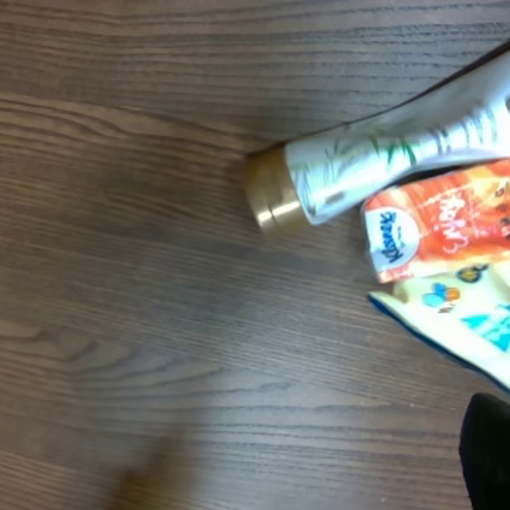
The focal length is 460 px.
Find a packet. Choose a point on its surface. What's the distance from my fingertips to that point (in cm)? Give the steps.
Where the fingertips would meet: at (207, 419), depth ≈ 9.5 cm
Packet: at (445, 220), depth ≈ 23.4 cm
Forward = object depth − fingertip depth = 23.4 − 9.5 = 13.9 cm
Right of the fingertips ≈ 12.0 cm
Down from the fingertips ≈ -5.2 cm
Straight-line distance = √(forward² + right² + down²) = √(13.9² + 12.0² + (-5.2)²) = 19.1 cm
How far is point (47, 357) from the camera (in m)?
0.343
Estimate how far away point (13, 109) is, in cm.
29.0
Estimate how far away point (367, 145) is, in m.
0.221
